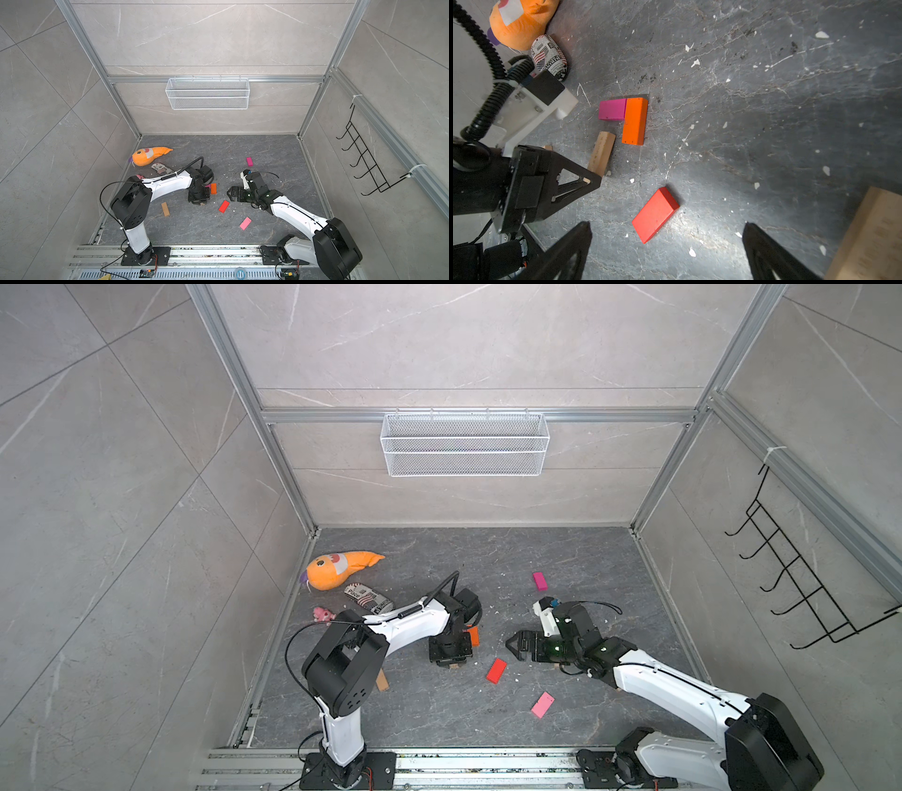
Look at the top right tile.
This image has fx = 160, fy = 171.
To line up with the red brick at (656, 214), the gripper must shift left.
With the gripper as reference, the orange brick at (634, 121) sits to the left.
Only counting the approach direction, the red brick at (656, 214) is forward of the fingertip plane by 6.5 centimeters.
Aiming the end effector at the orange brick at (634, 121) requires, in the camera image, a move up.
In the gripper's forward direction, the gap from the tips to the orange brick at (634, 121) measures 13.9 centimeters.
